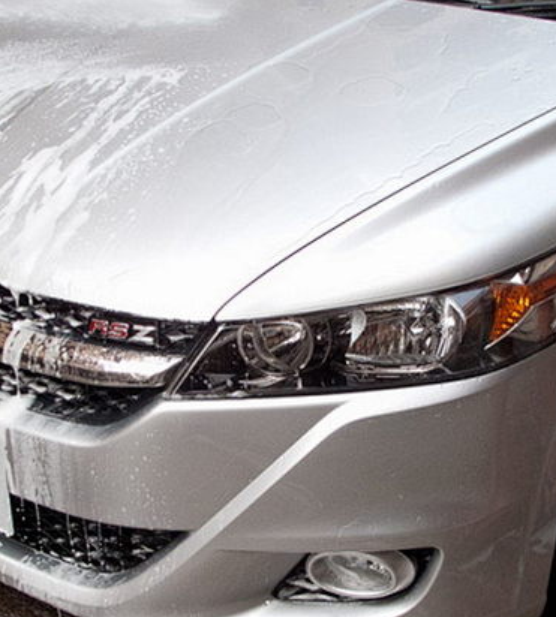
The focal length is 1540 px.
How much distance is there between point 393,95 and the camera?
270cm

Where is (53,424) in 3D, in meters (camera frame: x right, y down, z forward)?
(-0.35, 0.18, 2.41)

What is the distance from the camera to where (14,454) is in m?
2.45

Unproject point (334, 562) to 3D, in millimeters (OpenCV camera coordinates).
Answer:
(89, 397, 2439)

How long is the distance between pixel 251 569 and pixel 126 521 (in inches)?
8.1

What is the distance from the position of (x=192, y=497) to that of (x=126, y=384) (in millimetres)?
201

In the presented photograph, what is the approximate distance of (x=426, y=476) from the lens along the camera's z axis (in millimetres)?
2327

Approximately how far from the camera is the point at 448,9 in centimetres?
301

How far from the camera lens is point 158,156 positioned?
2.61 meters

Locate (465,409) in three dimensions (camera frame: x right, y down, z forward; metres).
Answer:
(0.28, 0.15, 2.32)

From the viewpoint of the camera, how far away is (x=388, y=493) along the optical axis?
2329mm

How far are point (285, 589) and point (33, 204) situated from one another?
760 mm

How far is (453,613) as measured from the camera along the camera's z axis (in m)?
2.43

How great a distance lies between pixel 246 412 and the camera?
7.55 feet

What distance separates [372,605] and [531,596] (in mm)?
274

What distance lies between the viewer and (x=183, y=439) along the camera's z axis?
7.62ft

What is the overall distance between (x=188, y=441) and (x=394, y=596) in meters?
0.42

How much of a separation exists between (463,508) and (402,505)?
0.32ft
